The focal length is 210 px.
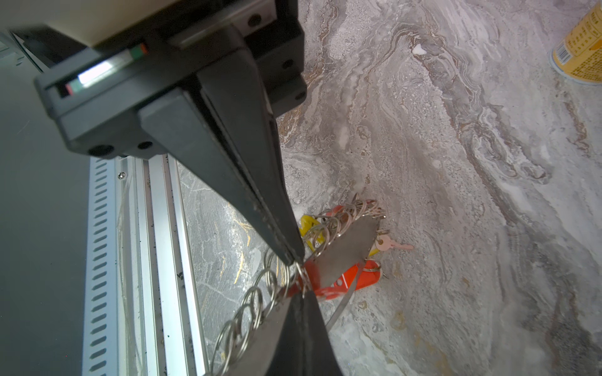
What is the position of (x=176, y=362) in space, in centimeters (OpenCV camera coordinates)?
(-12.8, 17.1, 21.4)

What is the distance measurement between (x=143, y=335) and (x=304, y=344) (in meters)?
0.26

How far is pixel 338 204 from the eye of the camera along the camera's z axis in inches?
9.80

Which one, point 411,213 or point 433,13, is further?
point 433,13

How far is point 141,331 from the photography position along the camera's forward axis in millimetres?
227

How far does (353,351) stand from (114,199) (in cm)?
34.4

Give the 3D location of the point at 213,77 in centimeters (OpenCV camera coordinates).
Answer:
(-3.1, -3.4, 7.4)

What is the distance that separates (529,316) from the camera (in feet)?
0.62

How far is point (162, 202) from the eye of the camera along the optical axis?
282 mm

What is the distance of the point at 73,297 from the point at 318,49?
452 millimetres

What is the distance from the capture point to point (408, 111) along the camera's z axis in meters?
0.28

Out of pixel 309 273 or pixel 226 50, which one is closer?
pixel 226 50

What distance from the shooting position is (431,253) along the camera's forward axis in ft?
0.71

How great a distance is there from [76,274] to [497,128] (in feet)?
1.77

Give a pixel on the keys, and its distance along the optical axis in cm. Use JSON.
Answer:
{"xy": [393, 245], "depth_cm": 22.4}

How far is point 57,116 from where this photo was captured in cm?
7.2

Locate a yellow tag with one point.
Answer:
(308,224)

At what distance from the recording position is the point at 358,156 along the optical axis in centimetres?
26.8

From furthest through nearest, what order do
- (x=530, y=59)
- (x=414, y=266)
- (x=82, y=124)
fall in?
(x=530, y=59)
(x=414, y=266)
(x=82, y=124)
